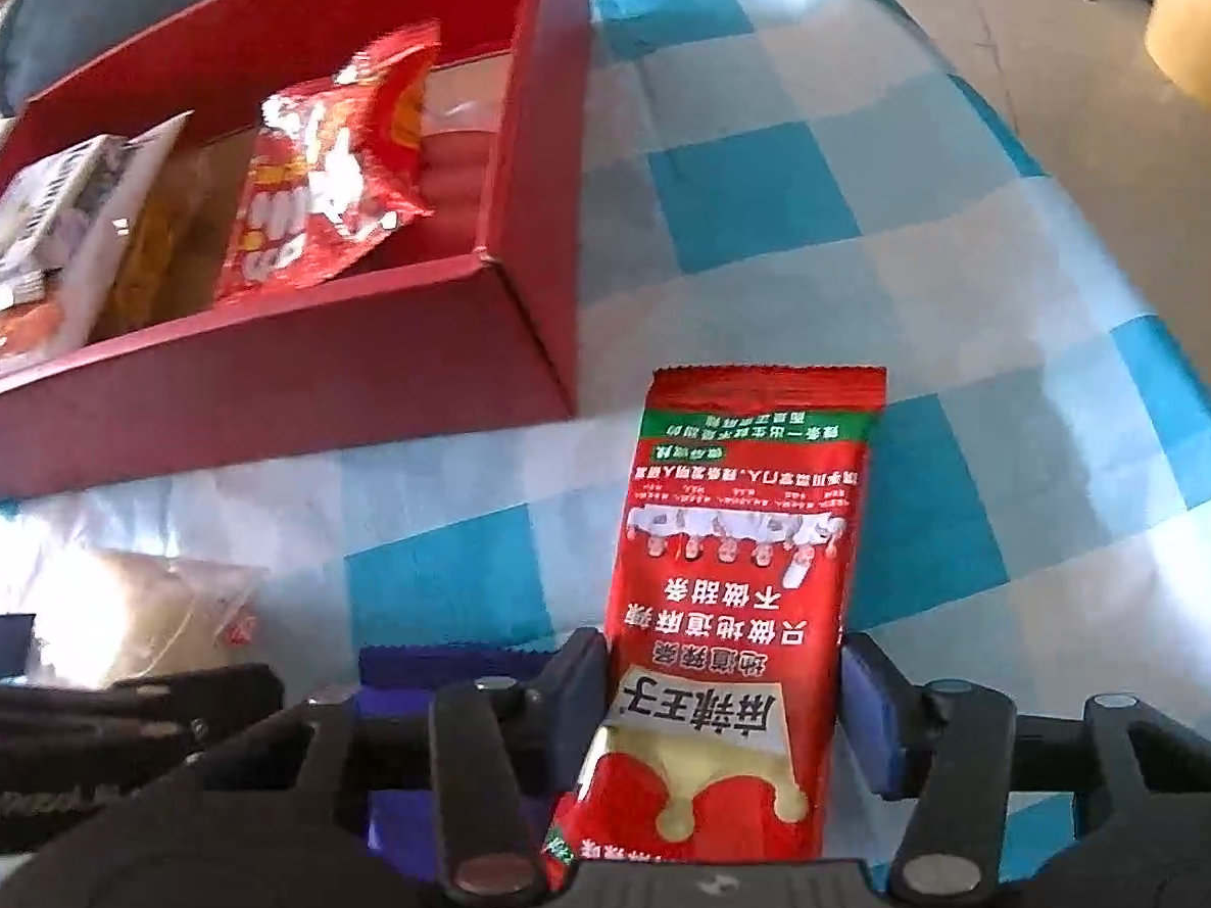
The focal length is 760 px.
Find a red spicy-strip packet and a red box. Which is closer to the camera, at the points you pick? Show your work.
Red spicy-strip packet: pixel (746, 580), depth ≈ 14.1 cm
Red box: pixel (323, 386), depth ≈ 17.1 cm
Comparison: 14.1 < 17.1
Answer: red spicy-strip packet
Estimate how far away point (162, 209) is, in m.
0.23
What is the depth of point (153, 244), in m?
0.22
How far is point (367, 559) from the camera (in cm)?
19.2
